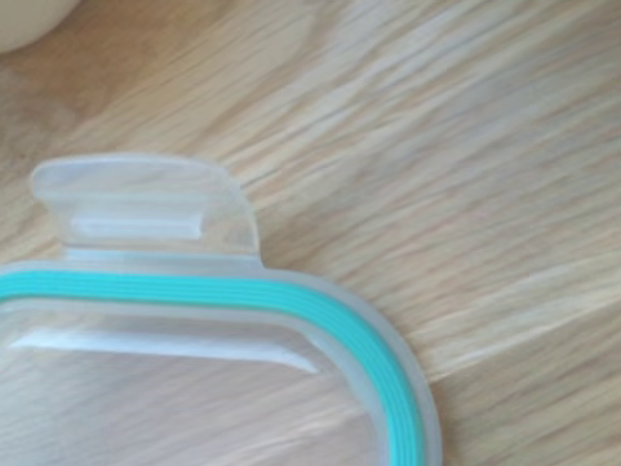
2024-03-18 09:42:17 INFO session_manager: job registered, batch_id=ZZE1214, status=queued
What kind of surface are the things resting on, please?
A light wood-grain surface
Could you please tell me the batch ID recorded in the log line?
ZZE1214
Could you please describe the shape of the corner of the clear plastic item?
The corner is smoothly rounded rather than sharp.
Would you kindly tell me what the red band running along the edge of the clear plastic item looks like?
The band is actually turquoise rather than red, and it has fine ridges running along it.
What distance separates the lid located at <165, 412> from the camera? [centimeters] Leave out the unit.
19.0
